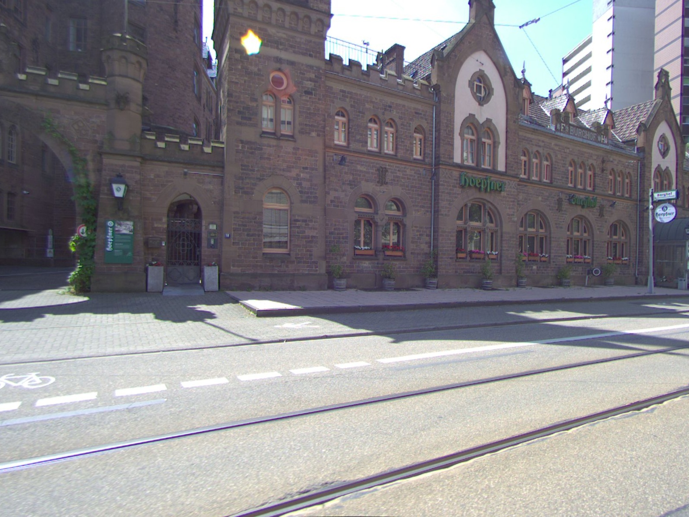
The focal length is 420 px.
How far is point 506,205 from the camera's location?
20483mm

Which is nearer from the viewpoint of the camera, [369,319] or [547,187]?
[369,319]

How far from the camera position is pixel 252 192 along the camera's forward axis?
14.6 m

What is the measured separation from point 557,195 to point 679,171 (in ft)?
47.2

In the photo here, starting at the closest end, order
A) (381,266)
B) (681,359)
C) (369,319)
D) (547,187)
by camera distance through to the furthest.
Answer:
1. (681,359)
2. (369,319)
3. (381,266)
4. (547,187)

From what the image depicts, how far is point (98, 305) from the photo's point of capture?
10.7 metres

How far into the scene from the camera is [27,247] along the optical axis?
961 inches

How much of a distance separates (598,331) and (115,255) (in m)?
13.2

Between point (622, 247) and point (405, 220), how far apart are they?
1750 centimetres

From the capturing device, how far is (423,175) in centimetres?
1845

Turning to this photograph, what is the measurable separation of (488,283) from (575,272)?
7615 millimetres

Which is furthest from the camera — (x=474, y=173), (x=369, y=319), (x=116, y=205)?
(x=474, y=173)

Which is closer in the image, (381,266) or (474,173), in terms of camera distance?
(381,266)

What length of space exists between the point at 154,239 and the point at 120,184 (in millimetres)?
1854

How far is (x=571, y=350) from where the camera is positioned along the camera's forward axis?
7.11m

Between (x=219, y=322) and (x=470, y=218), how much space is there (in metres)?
14.0

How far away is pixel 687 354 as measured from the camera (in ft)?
22.7

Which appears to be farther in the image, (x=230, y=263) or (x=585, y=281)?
(x=585, y=281)

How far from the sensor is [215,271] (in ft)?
46.7

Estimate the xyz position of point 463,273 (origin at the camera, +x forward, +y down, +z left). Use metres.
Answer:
(19.00, 0.65, -5.36)

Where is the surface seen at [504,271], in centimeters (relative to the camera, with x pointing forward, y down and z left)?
(2037, 60, -778)

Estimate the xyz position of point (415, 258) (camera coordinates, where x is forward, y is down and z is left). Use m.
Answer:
(18.25, 0.02, -3.07)

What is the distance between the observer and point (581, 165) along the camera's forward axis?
79.7 feet
